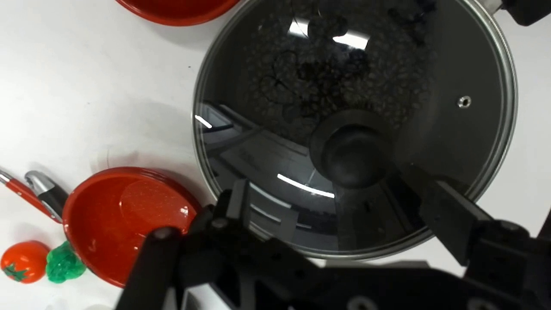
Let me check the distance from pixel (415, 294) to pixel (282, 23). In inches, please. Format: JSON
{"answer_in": 9.8}
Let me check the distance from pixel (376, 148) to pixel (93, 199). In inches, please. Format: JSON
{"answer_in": 12.8}
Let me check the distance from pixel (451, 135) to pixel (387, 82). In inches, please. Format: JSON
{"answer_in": 2.9}
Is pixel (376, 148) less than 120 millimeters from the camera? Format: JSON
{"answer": false}
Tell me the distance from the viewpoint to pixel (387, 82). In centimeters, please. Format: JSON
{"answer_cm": 29.4}
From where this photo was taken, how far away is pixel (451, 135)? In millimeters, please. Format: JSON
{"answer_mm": 270}
